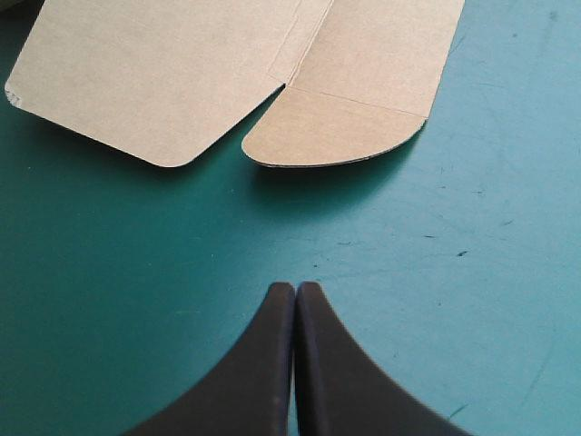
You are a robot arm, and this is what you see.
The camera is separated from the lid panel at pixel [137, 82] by 12 in.
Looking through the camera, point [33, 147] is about 11 in away.
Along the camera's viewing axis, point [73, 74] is 11 in out.
